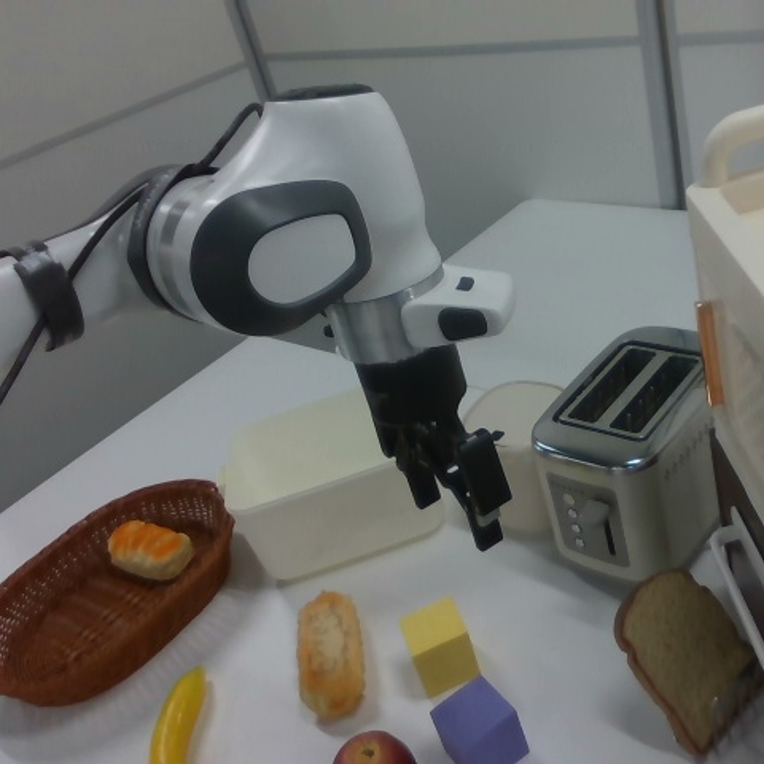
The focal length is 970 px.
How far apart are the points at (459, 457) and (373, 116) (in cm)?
23.7
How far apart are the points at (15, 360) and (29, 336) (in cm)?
1.7
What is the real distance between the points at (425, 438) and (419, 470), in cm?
8.2
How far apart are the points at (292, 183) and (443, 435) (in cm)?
21.3
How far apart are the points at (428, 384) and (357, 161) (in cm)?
16.4
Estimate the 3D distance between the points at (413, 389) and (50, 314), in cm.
23.7
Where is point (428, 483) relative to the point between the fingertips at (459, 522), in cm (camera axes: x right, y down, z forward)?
-2.6, -2.9, 2.8
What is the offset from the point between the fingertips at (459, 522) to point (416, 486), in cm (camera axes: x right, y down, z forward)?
-3.6, -2.7, 2.1
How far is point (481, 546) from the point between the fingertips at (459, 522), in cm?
5.1
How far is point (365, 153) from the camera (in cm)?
60.2
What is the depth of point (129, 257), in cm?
62.6
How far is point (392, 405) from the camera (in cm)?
68.4
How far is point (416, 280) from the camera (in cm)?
64.6
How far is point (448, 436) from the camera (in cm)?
69.9
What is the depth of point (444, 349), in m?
0.68
